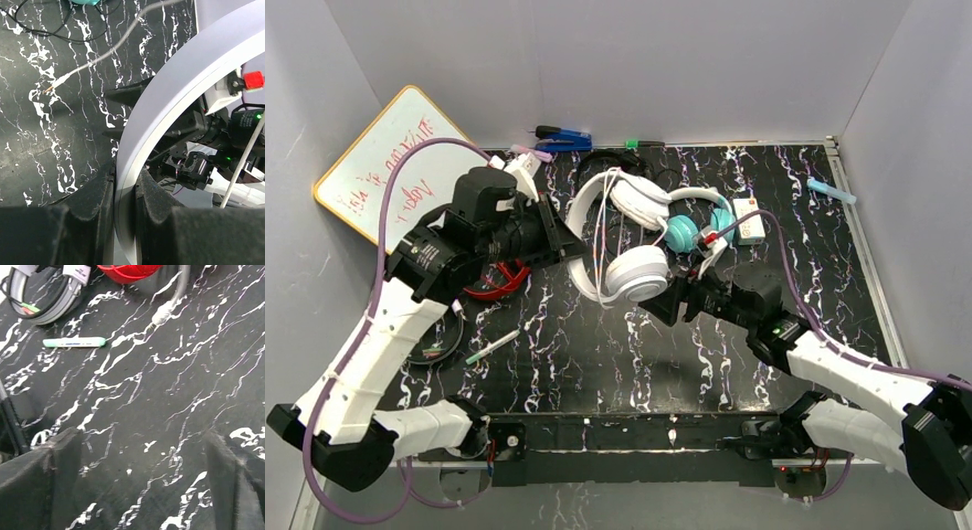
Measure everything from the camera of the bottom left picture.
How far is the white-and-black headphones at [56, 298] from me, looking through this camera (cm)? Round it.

Measured from the camera, the white-and-black headphones at [56, 298] is 49 cm away.

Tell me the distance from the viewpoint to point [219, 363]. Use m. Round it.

The camera sees point [219, 363] at a depth of 0.33 m.

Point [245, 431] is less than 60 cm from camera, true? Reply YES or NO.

YES

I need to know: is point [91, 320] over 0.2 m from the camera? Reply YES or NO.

YES

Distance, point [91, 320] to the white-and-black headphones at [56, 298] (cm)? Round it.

The 3D distance between point [91, 320] and the white-and-black headphones at [56, 298] comes to 7 cm.

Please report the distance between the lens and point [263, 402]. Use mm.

Point [263, 402] is at a depth of 285 mm.

